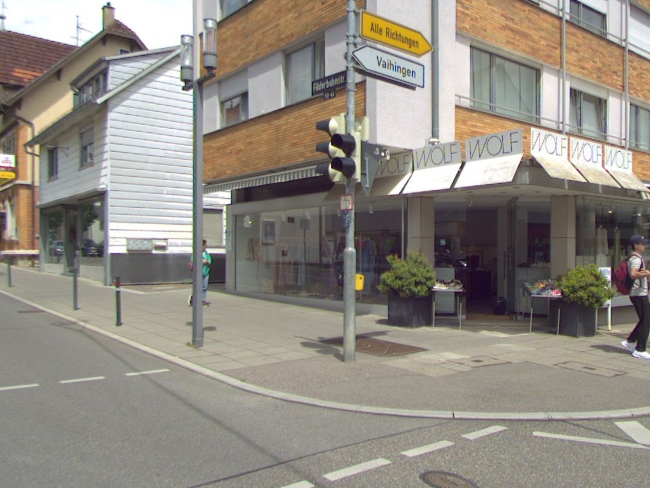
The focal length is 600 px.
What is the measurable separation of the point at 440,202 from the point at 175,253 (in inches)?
447

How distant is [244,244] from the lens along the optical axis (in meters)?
17.8

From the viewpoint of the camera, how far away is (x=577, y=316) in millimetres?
10345

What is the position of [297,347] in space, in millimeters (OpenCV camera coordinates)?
(-397, 1470, 8841)

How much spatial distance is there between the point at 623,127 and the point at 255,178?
34.9ft

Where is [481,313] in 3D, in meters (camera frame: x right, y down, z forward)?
(3.41, 1.45, 12.83)

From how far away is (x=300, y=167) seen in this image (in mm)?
13360

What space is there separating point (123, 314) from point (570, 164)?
30.4ft

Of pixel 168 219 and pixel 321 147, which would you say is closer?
pixel 321 147

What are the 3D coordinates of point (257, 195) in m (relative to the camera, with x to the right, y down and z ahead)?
(-1.92, -1.34, 17.43)

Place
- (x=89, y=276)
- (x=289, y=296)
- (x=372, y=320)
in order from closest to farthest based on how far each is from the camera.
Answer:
(x=372, y=320) < (x=289, y=296) < (x=89, y=276)

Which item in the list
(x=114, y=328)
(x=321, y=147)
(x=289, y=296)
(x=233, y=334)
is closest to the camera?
(x=321, y=147)

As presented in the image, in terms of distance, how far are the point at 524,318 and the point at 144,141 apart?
1472cm

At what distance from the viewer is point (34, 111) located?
33022mm

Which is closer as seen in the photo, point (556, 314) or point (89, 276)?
point (556, 314)

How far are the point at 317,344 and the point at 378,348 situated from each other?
957 mm

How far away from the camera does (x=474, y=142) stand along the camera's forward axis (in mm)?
10329

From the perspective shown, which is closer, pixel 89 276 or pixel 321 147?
pixel 321 147

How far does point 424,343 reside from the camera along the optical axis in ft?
30.2

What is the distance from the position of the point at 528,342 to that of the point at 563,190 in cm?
335

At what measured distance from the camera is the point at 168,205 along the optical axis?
21.6 meters

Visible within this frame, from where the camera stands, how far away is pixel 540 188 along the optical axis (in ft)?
34.9

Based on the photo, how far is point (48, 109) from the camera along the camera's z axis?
33.4m
